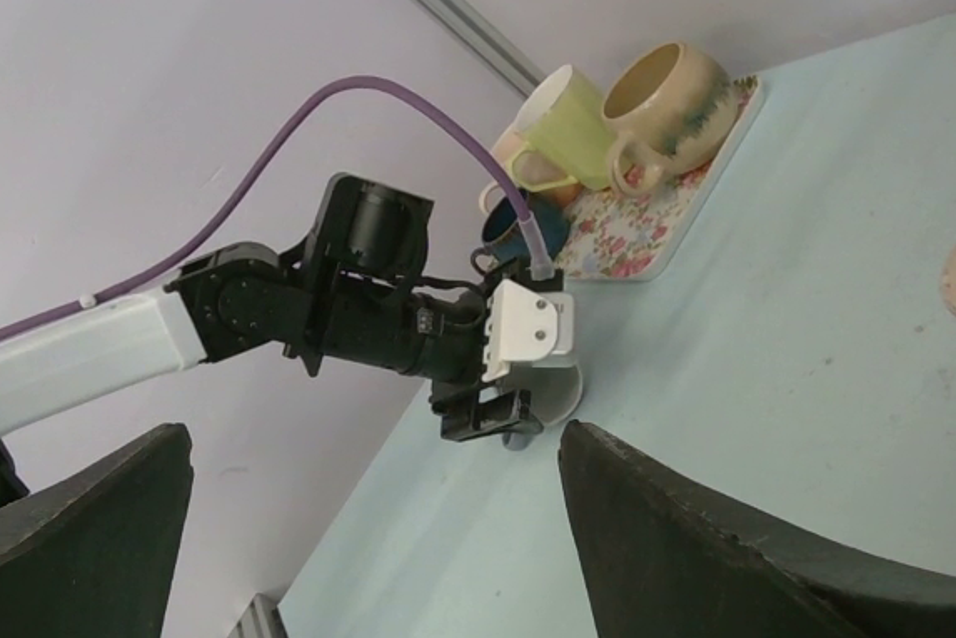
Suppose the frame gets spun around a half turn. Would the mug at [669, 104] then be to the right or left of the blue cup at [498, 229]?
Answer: left
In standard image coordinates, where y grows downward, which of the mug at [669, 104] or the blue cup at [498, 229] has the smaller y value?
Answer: the mug
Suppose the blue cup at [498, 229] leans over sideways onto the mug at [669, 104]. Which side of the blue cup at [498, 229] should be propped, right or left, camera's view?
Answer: right
